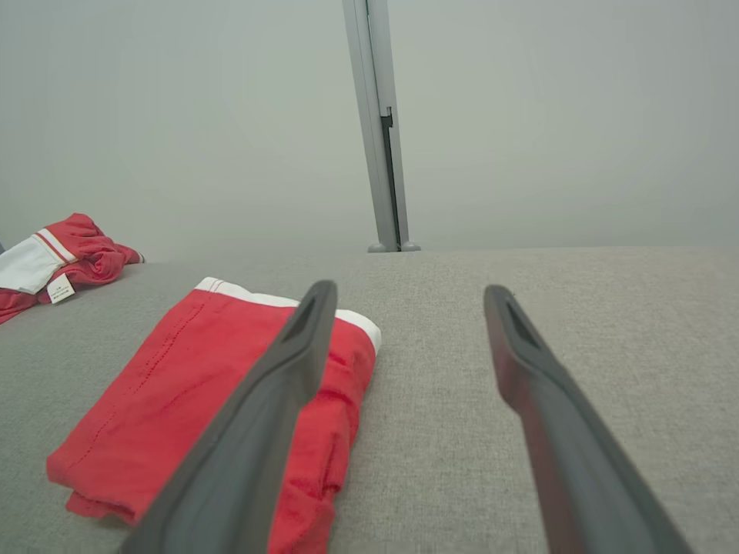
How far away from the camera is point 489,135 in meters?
0.625

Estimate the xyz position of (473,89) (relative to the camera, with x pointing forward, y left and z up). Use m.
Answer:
(0.597, -0.168, 0.307)

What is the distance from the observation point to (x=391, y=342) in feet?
1.003

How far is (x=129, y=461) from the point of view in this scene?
0.663 ft

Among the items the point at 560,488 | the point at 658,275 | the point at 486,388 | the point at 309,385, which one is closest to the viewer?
the point at 560,488

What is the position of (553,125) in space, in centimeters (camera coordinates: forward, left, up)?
(58.9, -30.2, 25.2)

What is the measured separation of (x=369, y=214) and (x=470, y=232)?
204 mm

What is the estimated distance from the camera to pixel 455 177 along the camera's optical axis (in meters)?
0.677

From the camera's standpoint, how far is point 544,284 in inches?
13.75

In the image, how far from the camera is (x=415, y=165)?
686 mm

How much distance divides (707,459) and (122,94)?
966 millimetres

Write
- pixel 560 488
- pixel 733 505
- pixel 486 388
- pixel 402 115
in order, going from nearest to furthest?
1. pixel 560 488
2. pixel 733 505
3. pixel 486 388
4. pixel 402 115

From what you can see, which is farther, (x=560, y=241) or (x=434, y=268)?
(x=560, y=241)

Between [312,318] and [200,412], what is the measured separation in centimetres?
15.8

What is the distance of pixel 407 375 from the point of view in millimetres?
273

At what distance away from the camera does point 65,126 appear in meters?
0.809

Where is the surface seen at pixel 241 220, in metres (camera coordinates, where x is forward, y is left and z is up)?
(0.830, 0.268, 0.120)

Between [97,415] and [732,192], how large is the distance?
865 millimetres

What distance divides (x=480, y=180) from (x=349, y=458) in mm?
566

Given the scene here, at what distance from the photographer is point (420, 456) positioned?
0.713 feet

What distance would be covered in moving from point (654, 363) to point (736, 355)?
0.203ft

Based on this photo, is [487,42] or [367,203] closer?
[487,42]

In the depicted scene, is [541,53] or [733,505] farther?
[541,53]
